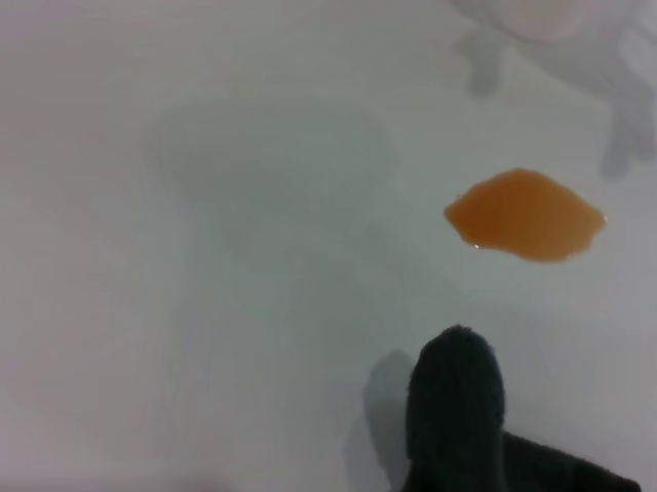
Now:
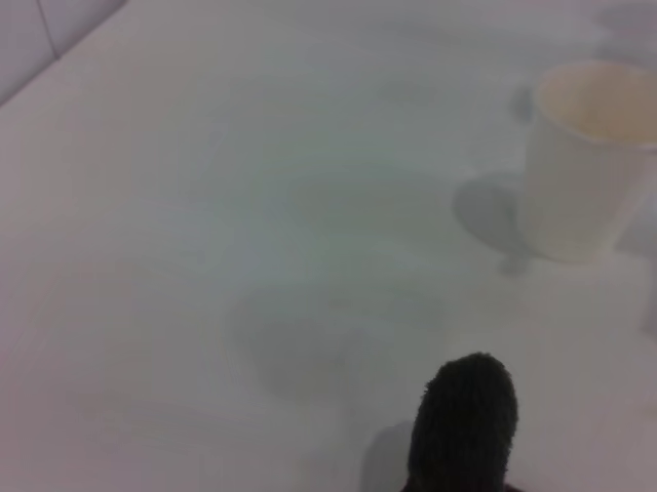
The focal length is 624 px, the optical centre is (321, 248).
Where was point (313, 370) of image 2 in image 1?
[269, 88]
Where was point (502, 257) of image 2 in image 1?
[467, 28]
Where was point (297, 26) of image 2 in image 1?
out of view
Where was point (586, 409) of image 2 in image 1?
[510, 164]
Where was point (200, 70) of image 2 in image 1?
out of view
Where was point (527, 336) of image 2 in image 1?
[473, 98]
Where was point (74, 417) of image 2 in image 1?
[27, 80]
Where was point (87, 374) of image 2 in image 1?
[43, 46]
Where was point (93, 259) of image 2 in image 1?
out of view
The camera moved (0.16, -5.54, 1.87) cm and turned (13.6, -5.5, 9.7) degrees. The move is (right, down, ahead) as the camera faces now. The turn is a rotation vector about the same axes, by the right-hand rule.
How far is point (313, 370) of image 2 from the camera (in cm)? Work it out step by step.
In image 1: (269, 88)
Lens distortion: small
Corrected for the turn = (269, 88) rotated by (-13.6, 5.5, -9.7) degrees = (317, 245)
Parallax in y = 245 − 370 = -125 px
Pixels from centre = 245 − 248 = -3 px
Depth = (focal length × move down − pixels from centre × move ahead) ÷ parallax = (624 × (-5.54) − (-3) × 1.87) ÷ (-125) = (-3456.96 − (-5.61)) ÷ (-125) = -3451.35 ÷ (-125) = 27.6 cm
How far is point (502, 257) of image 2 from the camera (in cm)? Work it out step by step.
In image 1: (467, 28)
Lens distortion: small
Corrected for the turn = (467, 28) rotated by (-13.6, 5.5, -9.7) degrees = (495, 155)
Parallax in y = 155 − 257 = -102 px
Pixels from centre = 155 − 248 = -93 px
Depth = (focal length × move down − pixels from centre × move ahead) ÷ parallax = (624 × (-5.54) − (-93) × 1.87) ÷ (-102) = (-3456.96 − (-173.91)) ÷ (-102) = -3283.05 ÷ (-102) = 32.2 cm
